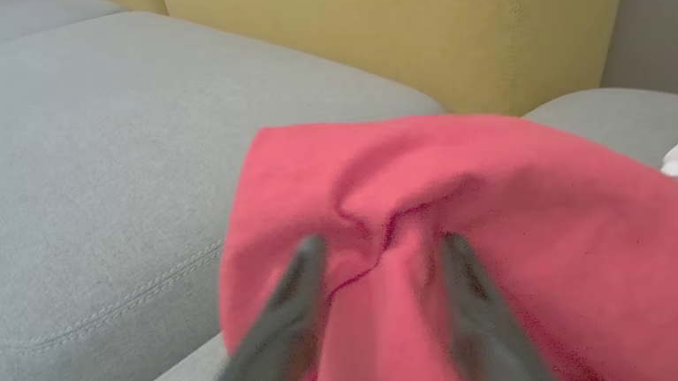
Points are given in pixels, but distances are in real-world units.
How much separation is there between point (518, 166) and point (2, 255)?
1.485 ft

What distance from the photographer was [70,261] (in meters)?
0.37

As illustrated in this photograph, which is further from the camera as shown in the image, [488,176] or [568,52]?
[568,52]

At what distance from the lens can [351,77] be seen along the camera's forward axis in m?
0.63

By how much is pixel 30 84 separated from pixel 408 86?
0.61 meters

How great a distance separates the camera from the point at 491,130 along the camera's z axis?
0.366 ft

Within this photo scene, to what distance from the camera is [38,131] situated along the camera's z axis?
573mm

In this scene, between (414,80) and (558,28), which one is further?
(414,80)

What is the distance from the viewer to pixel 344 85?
0.60 metres

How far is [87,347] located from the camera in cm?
33.9

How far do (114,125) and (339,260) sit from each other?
1.719 ft

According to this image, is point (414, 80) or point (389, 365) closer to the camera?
point (389, 365)

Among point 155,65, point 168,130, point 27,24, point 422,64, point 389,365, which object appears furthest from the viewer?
point 27,24

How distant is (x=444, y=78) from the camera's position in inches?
23.67

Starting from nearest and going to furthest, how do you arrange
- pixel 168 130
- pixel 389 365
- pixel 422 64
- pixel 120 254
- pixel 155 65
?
pixel 389 365
pixel 120 254
pixel 168 130
pixel 422 64
pixel 155 65

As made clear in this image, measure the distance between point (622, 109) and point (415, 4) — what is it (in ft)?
0.99

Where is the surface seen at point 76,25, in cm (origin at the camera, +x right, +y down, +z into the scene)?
(-63.6, -40.2, 112.2)

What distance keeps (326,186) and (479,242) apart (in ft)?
0.14

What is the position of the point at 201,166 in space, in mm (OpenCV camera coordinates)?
(-137, -24, 453)

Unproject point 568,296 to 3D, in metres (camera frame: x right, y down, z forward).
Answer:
(0.059, 0.027, 0.104)

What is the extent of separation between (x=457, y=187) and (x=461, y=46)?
51.4 centimetres

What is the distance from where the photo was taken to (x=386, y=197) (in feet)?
0.34

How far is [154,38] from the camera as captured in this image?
35.76 inches
